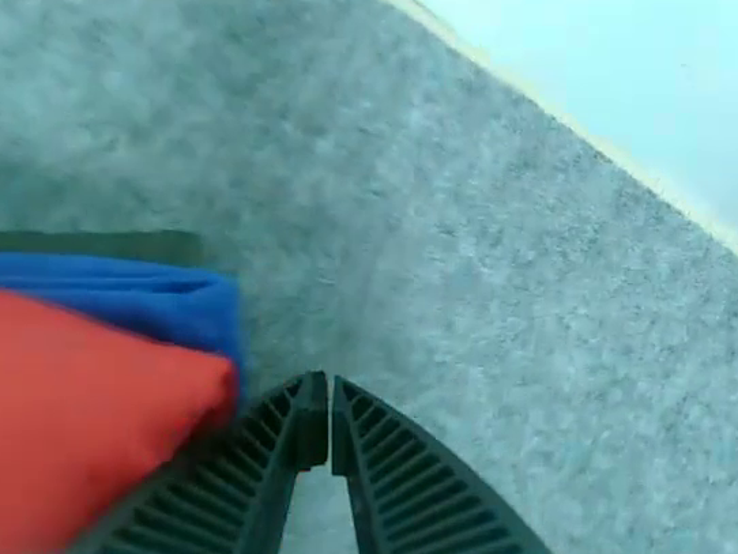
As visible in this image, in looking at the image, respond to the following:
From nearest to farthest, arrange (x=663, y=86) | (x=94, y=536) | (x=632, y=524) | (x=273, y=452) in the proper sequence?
(x=94, y=536) < (x=273, y=452) < (x=632, y=524) < (x=663, y=86)

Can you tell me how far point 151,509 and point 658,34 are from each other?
21.0 centimetres

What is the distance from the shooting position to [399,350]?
17.2 centimetres

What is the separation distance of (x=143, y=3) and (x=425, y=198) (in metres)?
0.101

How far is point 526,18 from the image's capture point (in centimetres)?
20.5

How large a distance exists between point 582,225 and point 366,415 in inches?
4.31

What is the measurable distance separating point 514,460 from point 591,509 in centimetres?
2.5

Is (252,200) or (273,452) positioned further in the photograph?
(252,200)

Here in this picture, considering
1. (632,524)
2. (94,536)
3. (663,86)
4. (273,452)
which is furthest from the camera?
(663,86)

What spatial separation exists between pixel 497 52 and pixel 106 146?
0.406ft

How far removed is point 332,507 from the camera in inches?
6.24

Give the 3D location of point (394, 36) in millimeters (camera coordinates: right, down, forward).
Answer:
(8, -76, 196)

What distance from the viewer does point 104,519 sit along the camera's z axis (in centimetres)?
8.5

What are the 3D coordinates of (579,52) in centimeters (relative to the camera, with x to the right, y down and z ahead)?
(6.9, -7.4, 20.6)

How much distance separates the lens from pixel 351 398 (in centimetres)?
12.7

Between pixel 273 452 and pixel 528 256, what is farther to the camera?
pixel 528 256

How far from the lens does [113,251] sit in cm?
15.9

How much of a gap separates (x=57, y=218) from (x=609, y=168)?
165mm

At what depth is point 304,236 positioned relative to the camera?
0.572ft

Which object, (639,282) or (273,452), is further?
(639,282)

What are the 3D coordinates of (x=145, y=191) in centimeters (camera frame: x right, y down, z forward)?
(-6.2, -2.4, 16.9)

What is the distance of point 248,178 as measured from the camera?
0.576 feet

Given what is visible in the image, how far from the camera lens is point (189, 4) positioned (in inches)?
7.29
